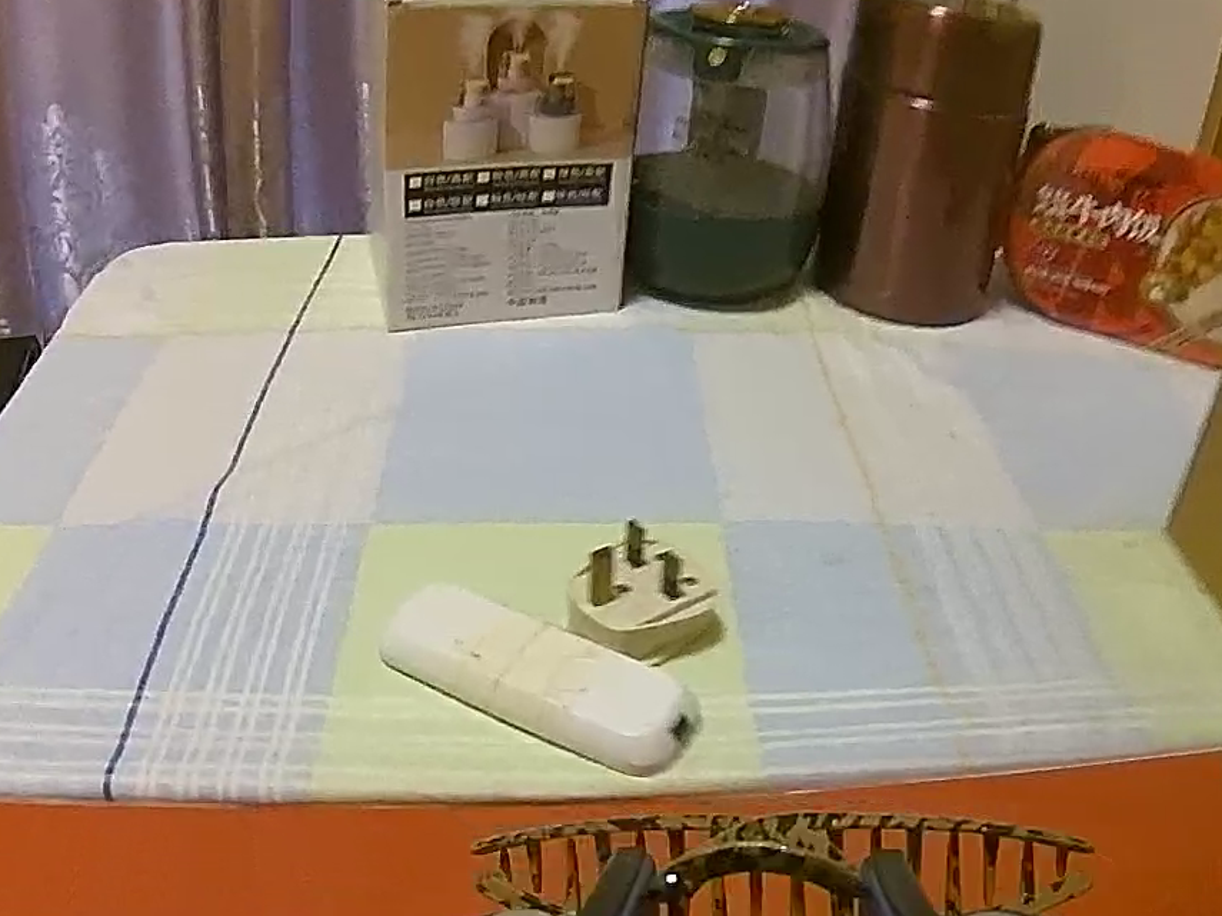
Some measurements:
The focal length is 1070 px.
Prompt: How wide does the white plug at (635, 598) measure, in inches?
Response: The white plug at (635, 598): about 2.0 inches.

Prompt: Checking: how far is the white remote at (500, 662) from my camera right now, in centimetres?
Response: The white remote at (500, 662) sits about 35.6 centimetres away.

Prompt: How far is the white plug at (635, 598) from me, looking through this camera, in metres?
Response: I'd estimate 0.385 metres.

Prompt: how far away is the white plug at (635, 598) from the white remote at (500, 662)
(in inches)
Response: Looks like 2.2 inches.

